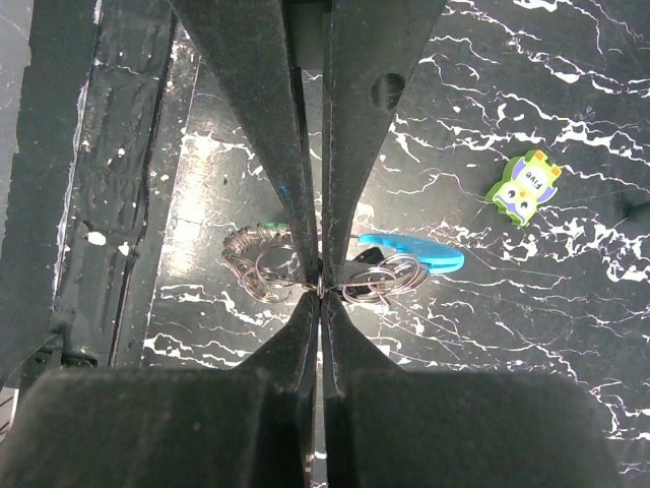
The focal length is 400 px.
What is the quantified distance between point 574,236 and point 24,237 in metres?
0.581

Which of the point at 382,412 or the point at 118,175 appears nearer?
the point at 382,412

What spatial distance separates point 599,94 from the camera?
416mm

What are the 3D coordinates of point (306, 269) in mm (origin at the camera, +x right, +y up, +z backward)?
(-7, -8, -144)

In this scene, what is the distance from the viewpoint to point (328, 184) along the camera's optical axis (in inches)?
4.38

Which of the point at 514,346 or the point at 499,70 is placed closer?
the point at 499,70

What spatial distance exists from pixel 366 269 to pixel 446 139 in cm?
30.2

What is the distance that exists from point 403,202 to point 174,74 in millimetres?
261

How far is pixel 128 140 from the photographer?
15.28 inches

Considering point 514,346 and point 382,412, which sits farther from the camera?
point 514,346

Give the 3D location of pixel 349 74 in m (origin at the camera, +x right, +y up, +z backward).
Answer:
(0.005, 0.037, -0.085)

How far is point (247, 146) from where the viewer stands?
0.395 metres

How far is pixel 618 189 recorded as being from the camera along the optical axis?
0.438m

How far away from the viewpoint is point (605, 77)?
16.28 inches

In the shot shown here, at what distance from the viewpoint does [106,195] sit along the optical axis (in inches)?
15.57

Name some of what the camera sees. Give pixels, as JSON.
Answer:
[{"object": "bright blue curved plastic clip", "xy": [411, 251]}, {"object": "thin grey beaded-chain keyring", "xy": [266, 270]}]

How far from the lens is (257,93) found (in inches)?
3.47

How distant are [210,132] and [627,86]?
43.7 centimetres
